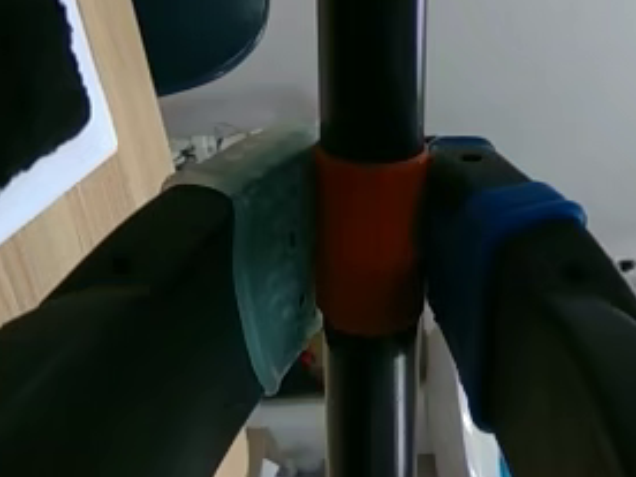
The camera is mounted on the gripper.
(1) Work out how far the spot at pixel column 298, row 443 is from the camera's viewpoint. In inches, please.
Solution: about 89.2 inches
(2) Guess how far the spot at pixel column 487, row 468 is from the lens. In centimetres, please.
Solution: about 216.1 centimetres
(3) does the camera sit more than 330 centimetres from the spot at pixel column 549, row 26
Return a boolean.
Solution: false
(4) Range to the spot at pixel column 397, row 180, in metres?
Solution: about 0.115 metres
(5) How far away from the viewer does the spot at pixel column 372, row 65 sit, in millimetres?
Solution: about 108 millimetres
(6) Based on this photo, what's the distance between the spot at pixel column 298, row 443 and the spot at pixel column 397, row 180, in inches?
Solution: about 86.9 inches
